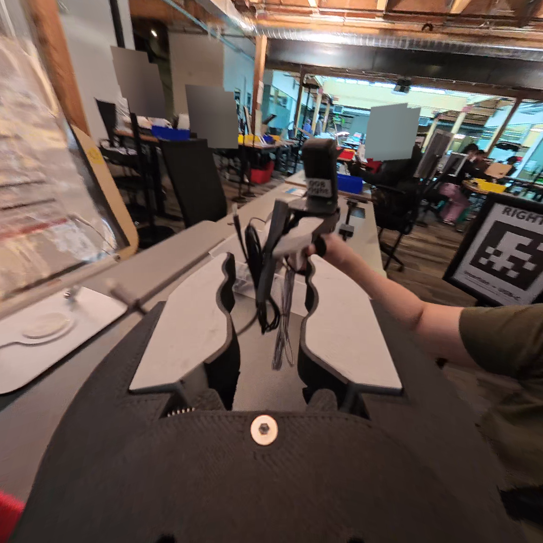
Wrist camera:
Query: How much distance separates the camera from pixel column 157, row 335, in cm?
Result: Its depth is about 7.7 cm.
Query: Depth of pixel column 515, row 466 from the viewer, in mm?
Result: 293 mm from the camera.
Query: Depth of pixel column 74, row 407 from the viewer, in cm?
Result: Roughly 5.8 cm.
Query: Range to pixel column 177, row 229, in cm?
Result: Close to 246.1 cm.
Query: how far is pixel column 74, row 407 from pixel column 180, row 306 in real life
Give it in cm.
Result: My estimate is 4.0 cm.
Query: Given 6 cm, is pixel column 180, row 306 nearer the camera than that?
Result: no
